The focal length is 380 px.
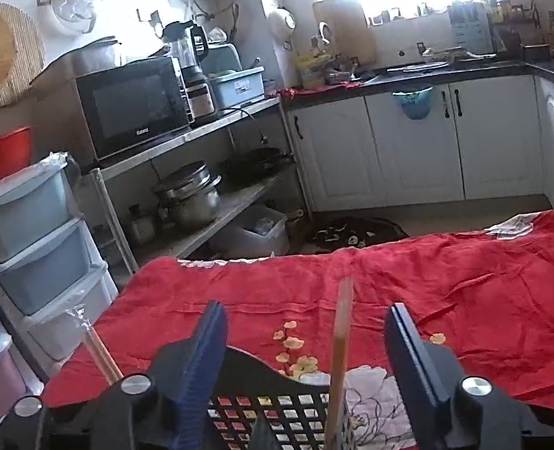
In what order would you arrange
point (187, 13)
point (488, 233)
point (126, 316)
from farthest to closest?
point (187, 13)
point (126, 316)
point (488, 233)

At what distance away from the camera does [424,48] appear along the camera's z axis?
6.355ft

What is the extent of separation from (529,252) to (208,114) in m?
1.27

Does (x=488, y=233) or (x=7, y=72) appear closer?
(x=488, y=233)

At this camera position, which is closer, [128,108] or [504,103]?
[128,108]

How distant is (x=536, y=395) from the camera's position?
25.2cm

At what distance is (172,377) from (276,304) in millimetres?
452

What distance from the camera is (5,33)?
3.109ft

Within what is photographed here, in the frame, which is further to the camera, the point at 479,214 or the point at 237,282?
the point at 479,214

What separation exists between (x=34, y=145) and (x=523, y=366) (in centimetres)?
143.4

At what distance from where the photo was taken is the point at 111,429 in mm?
65

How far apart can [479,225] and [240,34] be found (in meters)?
1.69

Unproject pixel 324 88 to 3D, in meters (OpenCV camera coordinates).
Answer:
(0.229, -0.678, 1.793)

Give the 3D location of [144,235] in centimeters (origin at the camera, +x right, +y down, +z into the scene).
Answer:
(-49.7, 3.9, 136.2)

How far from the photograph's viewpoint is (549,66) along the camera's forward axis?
1042 mm

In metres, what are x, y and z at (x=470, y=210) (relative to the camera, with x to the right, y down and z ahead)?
(0.981, -0.072, 1.757)

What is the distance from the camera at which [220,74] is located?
5.362 feet

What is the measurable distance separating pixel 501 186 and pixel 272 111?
1.22 meters

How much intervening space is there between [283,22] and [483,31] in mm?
1171

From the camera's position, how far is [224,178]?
1.84m

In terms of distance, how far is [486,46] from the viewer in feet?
5.63

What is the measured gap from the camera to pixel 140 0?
1530 millimetres

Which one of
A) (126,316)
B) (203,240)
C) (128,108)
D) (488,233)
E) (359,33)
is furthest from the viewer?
(359,33)
